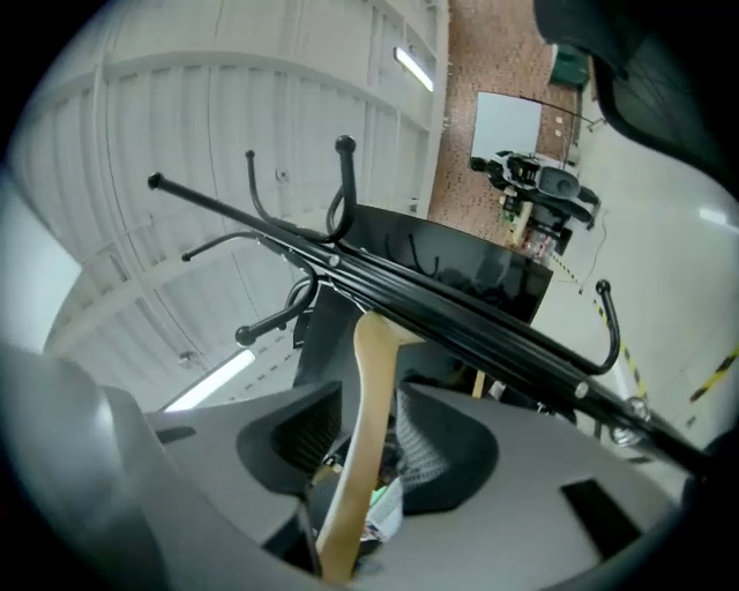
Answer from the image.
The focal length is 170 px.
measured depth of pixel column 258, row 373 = 2.2 m.
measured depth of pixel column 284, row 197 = 1.5 m.
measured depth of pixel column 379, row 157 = 2.3 m.
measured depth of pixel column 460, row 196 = 3.0 m.
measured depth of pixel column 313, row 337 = 0.7 m.
